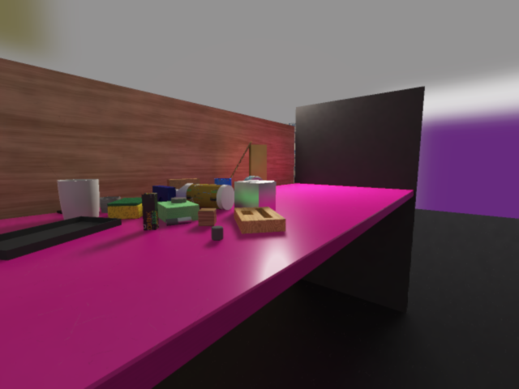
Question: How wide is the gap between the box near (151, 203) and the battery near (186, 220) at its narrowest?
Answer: Around 16 millimetres.

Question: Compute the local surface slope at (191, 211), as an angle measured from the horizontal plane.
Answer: Around 90°.

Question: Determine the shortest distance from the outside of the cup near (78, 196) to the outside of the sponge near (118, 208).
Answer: Around 35 millimetres.

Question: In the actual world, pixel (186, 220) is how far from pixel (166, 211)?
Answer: Around 47 millimetres.

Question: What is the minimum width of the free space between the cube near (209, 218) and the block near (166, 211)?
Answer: Around 27 millimetres.

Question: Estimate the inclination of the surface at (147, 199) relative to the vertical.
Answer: Around 0°.

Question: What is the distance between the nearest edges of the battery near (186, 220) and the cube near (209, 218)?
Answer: Around 19 millimetres.

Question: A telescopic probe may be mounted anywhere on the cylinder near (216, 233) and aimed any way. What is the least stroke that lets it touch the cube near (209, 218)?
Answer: Around 79 millimetres.

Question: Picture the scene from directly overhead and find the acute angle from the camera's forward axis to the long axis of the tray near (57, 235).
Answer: Around 13°.

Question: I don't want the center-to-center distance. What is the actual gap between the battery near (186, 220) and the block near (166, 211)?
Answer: Around 6 millimetres.

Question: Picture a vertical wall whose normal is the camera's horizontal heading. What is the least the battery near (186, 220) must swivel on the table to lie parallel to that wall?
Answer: Around 30°.

